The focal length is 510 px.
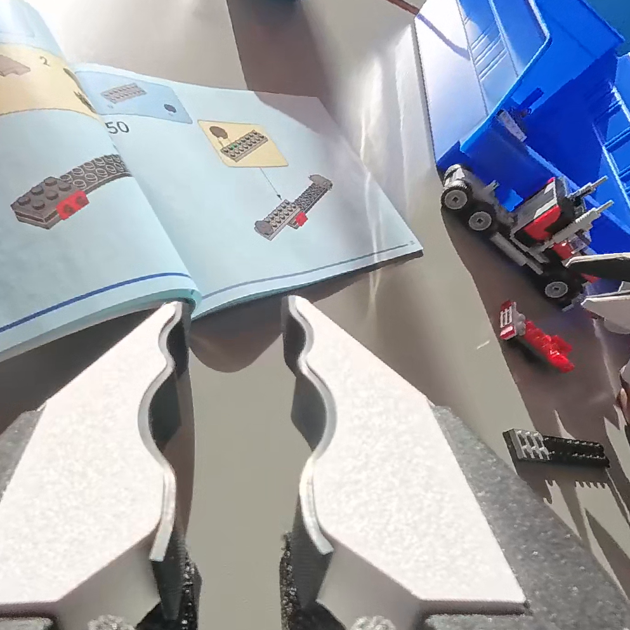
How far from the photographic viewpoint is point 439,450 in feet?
0.288

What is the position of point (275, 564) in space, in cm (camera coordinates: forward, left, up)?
(16.2, 1.5, -8.4)

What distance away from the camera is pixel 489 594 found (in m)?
0.065

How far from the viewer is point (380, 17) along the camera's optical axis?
0.546 meters

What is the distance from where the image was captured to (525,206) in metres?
0.415

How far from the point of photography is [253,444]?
0.596ft

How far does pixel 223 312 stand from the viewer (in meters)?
0.208

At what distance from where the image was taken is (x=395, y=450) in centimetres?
8.7

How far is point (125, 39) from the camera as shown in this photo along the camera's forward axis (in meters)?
0.265

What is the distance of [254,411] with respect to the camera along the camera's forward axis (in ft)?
0.626
